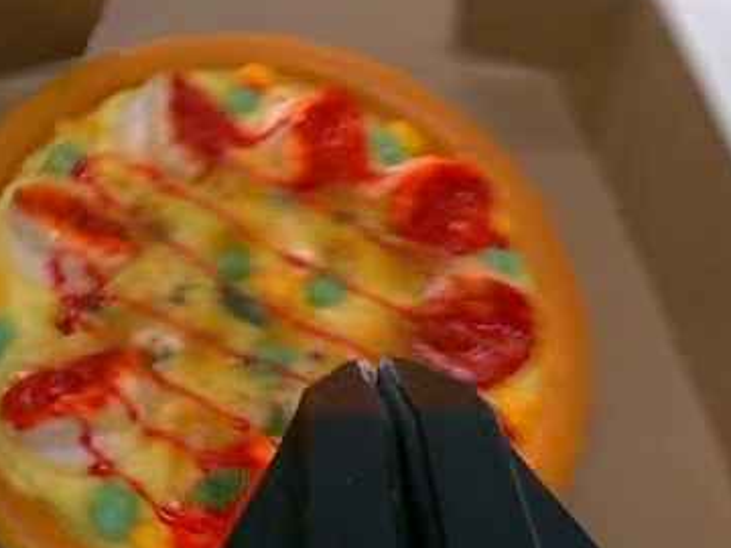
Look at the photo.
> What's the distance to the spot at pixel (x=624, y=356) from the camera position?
Roughly 244 millimeters.
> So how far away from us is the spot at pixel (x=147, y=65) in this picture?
Roughly 224 millimeters.
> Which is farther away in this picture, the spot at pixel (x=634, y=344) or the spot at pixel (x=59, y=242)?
The spot at pixel (x=634, y=344).
